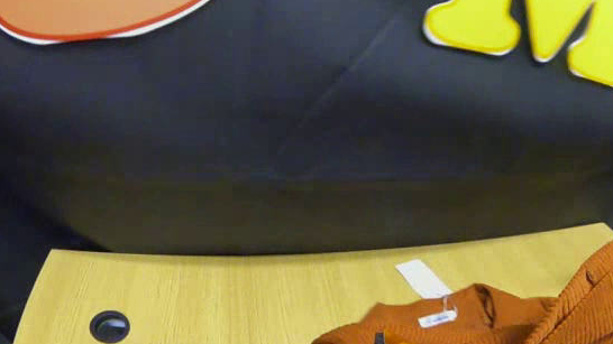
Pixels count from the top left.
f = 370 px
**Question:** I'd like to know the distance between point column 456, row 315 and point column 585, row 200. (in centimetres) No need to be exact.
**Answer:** Around 36 cm.

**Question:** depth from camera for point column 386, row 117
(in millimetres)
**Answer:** Around 350 mm.

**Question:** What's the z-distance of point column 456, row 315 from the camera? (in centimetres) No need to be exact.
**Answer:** Around 40 cm.

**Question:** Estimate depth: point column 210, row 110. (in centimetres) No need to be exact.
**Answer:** Around 32 cm.

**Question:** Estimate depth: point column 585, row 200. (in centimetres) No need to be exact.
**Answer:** Around 51 cm.

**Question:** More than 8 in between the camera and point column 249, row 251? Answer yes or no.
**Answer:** Yes.

